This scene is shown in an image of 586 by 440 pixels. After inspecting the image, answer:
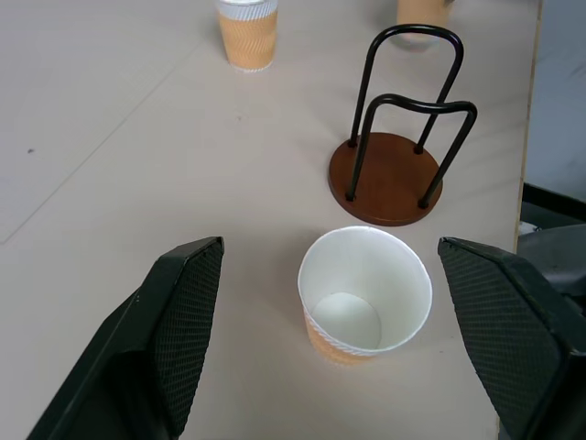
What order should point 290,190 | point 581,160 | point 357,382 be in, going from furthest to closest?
point 581,160 > point 290,190 > point 357,382

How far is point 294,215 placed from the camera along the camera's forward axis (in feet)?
1.051

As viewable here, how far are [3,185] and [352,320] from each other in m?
0.337

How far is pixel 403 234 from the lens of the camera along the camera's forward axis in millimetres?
314

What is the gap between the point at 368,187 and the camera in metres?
0.327

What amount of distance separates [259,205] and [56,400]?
0.895 feet

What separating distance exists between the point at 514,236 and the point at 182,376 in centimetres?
32.2

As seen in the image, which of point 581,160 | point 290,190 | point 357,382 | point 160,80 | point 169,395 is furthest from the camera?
point 581,160

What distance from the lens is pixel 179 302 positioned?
0.234ft

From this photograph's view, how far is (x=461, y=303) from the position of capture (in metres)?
0.093

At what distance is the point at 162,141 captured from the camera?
0.363 metres

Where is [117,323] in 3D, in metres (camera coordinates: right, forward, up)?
(-0.031, 0.064, -0.018)

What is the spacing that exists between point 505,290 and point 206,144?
0.331 m

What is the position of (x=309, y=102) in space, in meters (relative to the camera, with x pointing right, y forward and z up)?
(0.019, 0.397, 0.132)

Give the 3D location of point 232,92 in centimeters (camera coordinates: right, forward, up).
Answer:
(-6.8, 40.5, 14.6)

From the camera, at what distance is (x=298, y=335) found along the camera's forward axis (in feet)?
0.868

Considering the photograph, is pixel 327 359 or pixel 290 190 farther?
pixel 290 190

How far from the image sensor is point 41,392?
242mm

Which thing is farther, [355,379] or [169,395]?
[355,379]

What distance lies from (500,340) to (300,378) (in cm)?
19.6

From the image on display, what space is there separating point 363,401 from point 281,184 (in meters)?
0.192

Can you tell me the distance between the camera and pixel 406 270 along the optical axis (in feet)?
0.720
